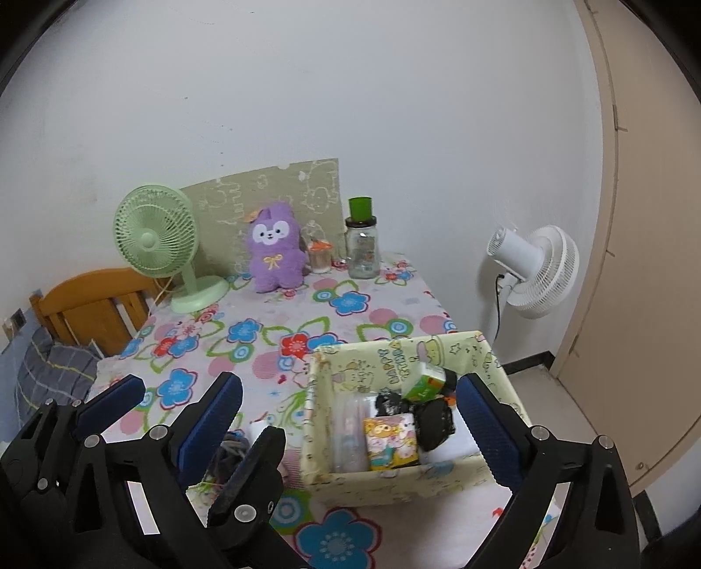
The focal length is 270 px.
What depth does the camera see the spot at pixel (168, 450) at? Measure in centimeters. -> 5.9 centimeters
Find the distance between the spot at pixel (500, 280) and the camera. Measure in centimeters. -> 69.0 centimeters
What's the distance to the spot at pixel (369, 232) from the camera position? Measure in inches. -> 23.4 inches
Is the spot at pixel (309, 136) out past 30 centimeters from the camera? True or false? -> true
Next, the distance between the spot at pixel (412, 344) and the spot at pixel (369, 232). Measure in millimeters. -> 362 millimeters
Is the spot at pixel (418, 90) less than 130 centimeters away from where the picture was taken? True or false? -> true
